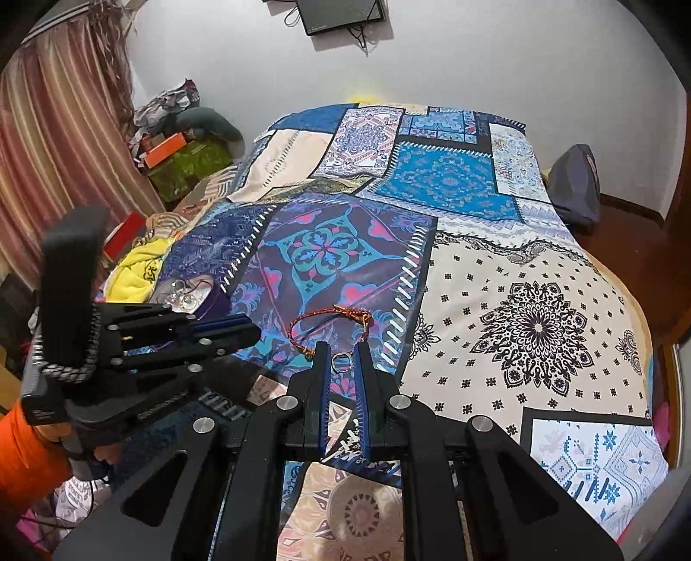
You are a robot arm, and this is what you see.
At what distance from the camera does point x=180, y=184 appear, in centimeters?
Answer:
138.8 cm
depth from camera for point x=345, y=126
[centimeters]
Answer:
62.3 cm
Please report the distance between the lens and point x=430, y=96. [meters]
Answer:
1.019 m
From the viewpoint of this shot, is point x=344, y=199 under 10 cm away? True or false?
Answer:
false
